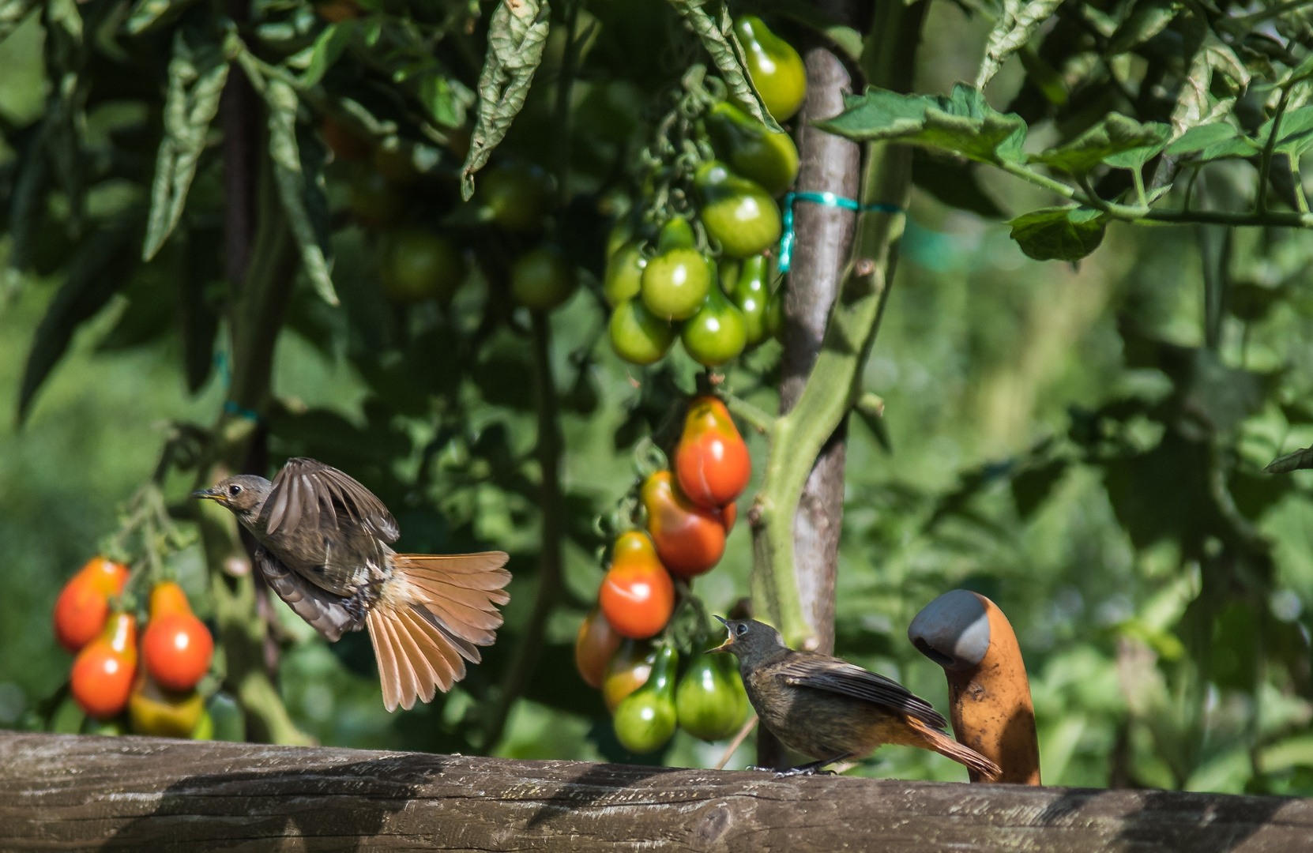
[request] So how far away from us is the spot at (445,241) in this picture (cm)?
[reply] approx. 101.8 centimeters
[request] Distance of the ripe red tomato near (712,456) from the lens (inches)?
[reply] approx. 32.4 inches
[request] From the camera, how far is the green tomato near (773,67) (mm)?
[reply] approx. 826 millimeters
